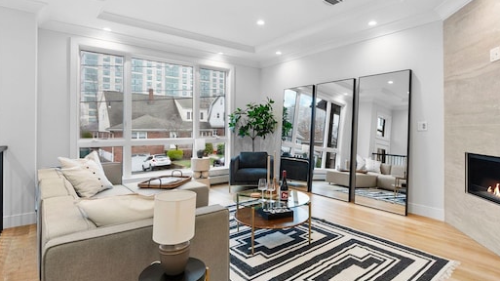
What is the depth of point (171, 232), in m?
1.286
